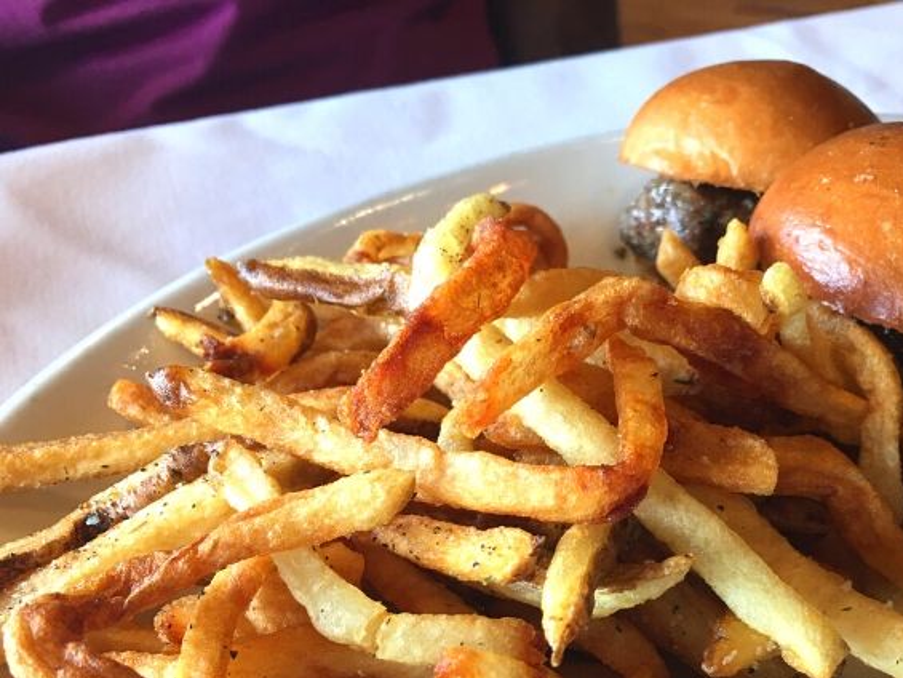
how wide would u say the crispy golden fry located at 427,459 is Just about 0.9 cm.
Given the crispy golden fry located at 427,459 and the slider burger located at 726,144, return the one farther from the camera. The slider burger is the farther one.
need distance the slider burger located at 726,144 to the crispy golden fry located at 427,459 Straight line: 15.8 cm.
